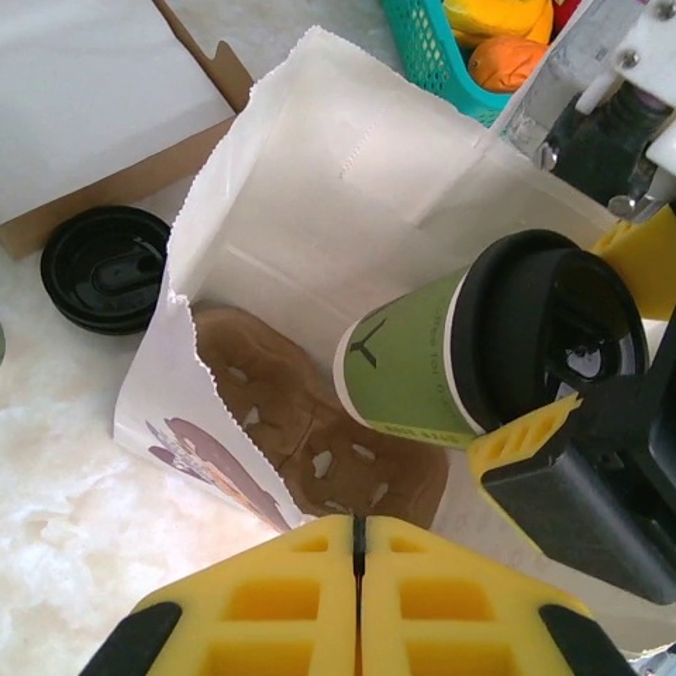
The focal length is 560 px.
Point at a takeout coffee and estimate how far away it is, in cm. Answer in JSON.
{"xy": [414, 373], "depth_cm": 20.8}
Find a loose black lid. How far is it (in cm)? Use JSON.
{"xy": [104, 268], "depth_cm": 37.7}
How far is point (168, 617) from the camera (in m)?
0.061
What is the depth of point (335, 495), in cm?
39.4
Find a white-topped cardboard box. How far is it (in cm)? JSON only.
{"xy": [55, 99], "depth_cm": 39.9}
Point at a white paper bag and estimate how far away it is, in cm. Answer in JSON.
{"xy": [323, 169], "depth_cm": 23.2}
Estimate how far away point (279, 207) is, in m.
0.260
